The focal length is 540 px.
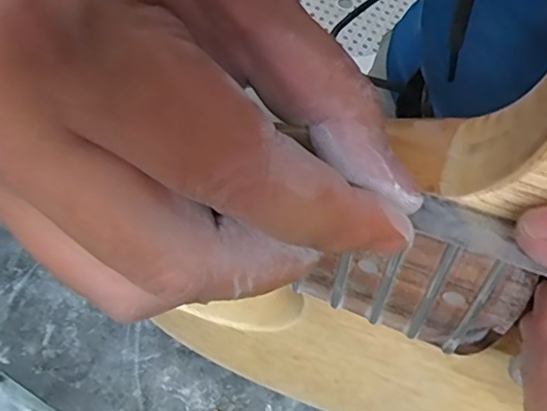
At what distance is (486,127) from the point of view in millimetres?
150

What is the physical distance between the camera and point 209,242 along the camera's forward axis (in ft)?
0.350

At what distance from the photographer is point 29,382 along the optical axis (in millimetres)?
278

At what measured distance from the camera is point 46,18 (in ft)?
0.269

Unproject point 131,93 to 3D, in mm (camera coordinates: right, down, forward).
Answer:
(-23, -18, 87)

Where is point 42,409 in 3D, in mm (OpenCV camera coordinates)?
(-116, 101, 271)

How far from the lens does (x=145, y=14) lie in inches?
3.54

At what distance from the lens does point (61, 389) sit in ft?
0.913

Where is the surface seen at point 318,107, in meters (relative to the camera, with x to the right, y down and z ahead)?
(0.010, -0.022, 0.120)

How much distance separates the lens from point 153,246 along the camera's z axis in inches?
4.03

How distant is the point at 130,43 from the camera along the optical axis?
87 mm

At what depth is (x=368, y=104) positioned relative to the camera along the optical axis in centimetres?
11.9
